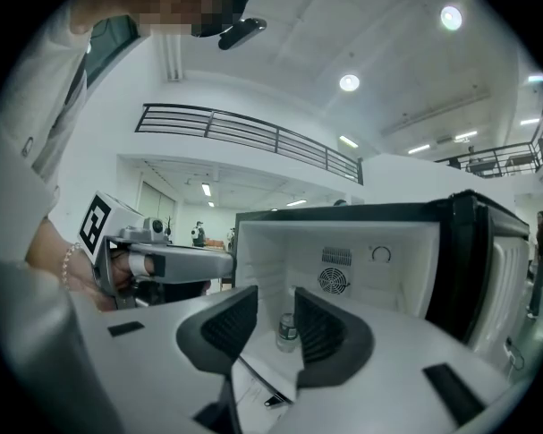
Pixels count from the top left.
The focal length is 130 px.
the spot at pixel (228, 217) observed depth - 21.3 feet
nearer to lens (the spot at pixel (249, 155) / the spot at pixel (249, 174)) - the spot at pixel (249, 155)
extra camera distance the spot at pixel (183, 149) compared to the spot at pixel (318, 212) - 6.2 feet
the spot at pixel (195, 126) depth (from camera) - 7.6 feet
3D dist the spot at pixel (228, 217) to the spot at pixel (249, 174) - 11.9 feet
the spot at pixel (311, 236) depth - 1.4 feet
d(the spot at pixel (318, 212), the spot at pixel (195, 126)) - 10.9 feet
